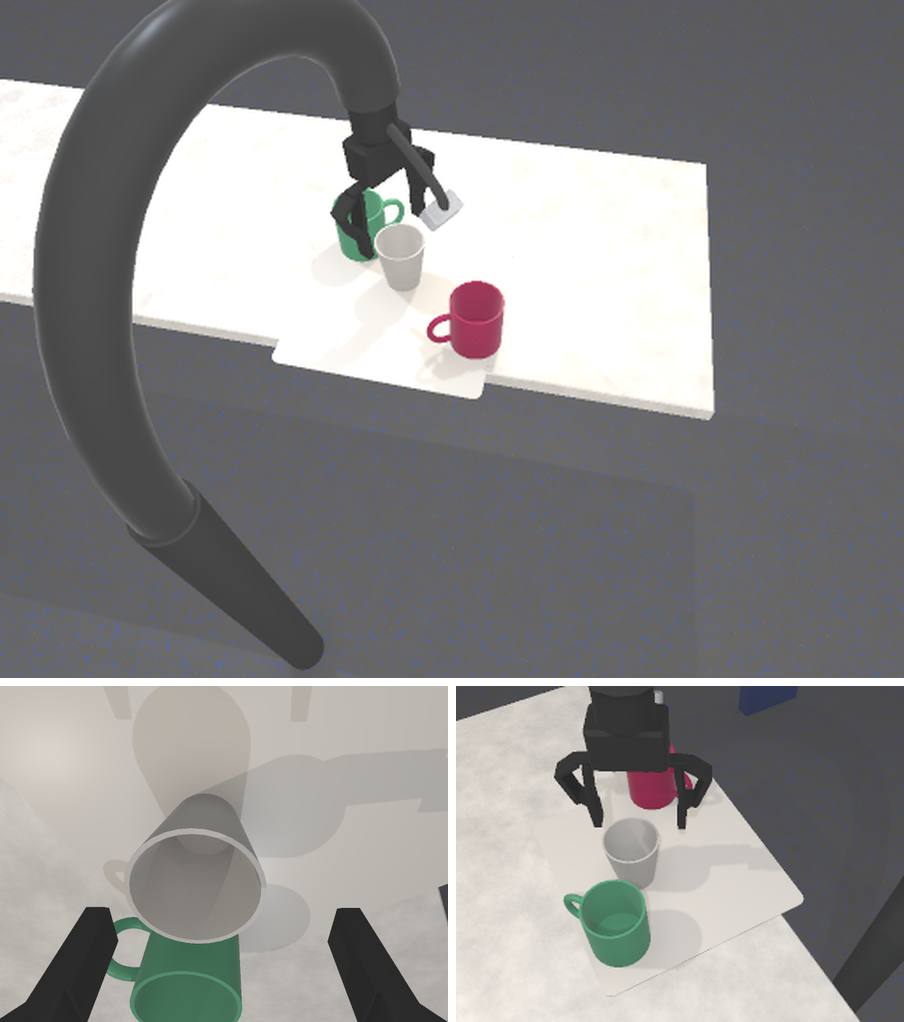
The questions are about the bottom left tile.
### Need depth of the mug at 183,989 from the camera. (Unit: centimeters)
approx. 26.3 cm

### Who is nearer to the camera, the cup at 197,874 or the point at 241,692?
the point at 241,692

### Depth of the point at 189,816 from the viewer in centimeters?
approx. 16.0 cm

